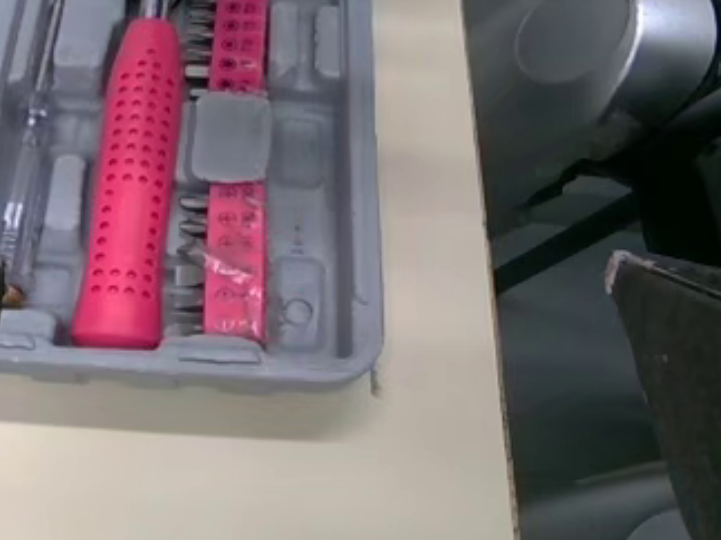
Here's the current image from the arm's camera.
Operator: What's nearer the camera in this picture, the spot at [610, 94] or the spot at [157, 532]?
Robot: the spot at [157, 532]
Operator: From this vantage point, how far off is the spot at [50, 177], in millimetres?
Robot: approximately 244 millimetres
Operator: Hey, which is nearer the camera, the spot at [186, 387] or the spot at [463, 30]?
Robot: the spot at [186, 387]
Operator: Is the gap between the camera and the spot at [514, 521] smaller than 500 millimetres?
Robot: yes
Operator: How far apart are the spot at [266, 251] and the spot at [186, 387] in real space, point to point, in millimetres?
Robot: approximately 43 millimetres
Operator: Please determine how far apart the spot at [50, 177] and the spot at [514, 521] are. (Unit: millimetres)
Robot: approximately 158 millimetres
